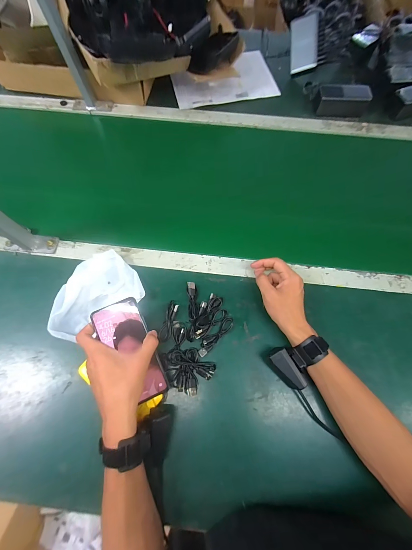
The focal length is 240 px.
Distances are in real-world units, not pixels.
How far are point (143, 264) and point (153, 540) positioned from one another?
0.41 m

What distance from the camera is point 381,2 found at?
131.8cm

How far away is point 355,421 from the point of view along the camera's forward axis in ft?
1.11

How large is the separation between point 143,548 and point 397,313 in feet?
1.69

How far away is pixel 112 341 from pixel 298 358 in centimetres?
29.9

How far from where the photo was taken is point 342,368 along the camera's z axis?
0.37 m

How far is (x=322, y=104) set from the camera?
0.64 metres

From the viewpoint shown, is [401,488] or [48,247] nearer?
[401,488]

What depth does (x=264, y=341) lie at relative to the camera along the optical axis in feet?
1.41

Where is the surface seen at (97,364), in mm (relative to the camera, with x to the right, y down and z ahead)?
(-153, 125, 336)

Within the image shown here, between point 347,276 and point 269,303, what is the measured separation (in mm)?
196

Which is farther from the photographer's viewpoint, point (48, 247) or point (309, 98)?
point (309, 98)

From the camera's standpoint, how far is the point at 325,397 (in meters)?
0.37

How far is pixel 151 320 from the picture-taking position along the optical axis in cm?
44.7

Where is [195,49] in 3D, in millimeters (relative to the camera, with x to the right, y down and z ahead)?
(-23, -517, 549)

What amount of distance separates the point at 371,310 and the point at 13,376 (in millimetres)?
638

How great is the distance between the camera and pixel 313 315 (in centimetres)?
46.2

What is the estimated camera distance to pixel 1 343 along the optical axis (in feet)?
1.39

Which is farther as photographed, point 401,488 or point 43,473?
point 43,473

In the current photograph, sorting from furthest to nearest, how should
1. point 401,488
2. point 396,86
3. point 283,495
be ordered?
point 396,86, point 283,495, point 401,488

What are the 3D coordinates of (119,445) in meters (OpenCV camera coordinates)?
(-0.108, 0.214, 0.300)

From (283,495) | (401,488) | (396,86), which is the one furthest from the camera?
(396,86)

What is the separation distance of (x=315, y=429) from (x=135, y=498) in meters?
0.28
